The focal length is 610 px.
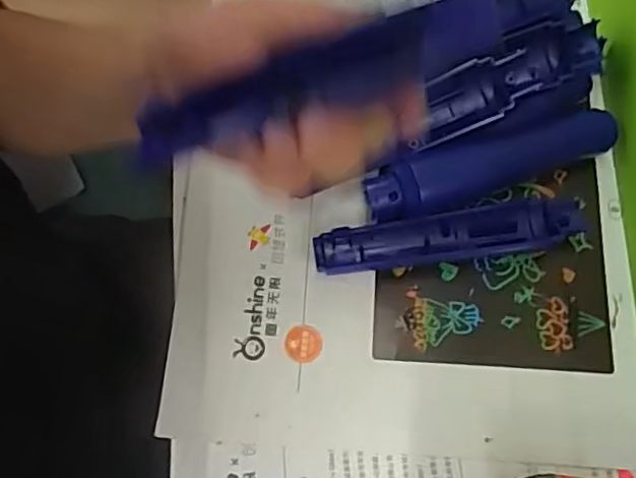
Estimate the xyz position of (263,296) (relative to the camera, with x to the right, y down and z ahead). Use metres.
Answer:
(-0.034, 0.036, 0.387)

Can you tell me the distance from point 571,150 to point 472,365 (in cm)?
15.6

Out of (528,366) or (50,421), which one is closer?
(528,366)

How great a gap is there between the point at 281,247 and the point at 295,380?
0.277 feet

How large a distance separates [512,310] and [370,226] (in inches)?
4.07

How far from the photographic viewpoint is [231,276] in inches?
15.33

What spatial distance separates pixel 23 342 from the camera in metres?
0.437

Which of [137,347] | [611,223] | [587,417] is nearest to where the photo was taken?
[587,417]

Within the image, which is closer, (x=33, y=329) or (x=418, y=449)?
(x=418, y=449)

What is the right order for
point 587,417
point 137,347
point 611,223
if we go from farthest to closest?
point 137,347 > point 611,223 > point 587,417

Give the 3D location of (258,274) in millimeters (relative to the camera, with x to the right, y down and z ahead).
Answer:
(-38, 22, 390)

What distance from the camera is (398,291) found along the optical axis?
388 mm

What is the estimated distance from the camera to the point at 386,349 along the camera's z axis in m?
0.379

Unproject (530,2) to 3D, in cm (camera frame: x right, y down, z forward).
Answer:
(13.6, -15.0, 39.1)

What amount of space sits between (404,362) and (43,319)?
0.259m

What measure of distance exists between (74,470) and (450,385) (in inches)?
10.66

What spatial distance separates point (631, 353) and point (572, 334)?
0.035 m

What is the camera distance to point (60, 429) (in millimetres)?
437

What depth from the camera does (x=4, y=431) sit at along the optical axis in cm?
42.7

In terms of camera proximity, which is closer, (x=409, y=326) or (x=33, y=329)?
(x=409, y=326)

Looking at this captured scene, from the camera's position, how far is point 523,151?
39.4 centimetres

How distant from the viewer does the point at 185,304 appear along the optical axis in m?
0.385

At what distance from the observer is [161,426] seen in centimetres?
36.5
